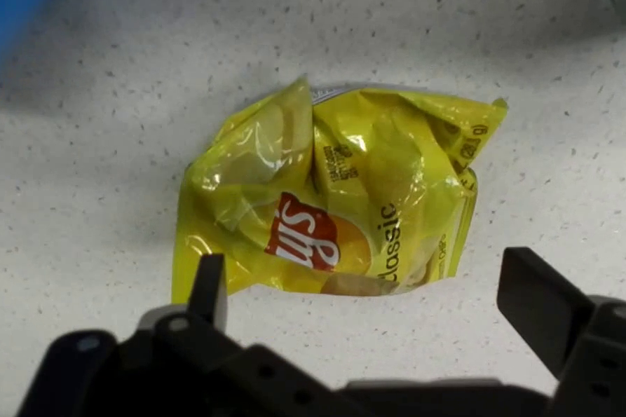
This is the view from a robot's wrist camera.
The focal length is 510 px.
> Not the length, the width: how wide is the crumpled yellow chip bag in cm?
9.5 cm.
